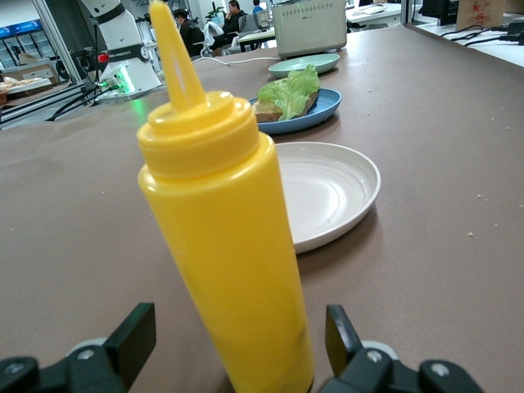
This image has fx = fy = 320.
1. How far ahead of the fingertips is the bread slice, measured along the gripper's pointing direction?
402 millimeters.
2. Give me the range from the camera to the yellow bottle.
91 millimeters.
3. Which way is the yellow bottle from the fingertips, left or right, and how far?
Left by 5 millimeters.
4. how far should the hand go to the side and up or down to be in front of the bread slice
Right by 19 millimeters / up by 164 millimeters.
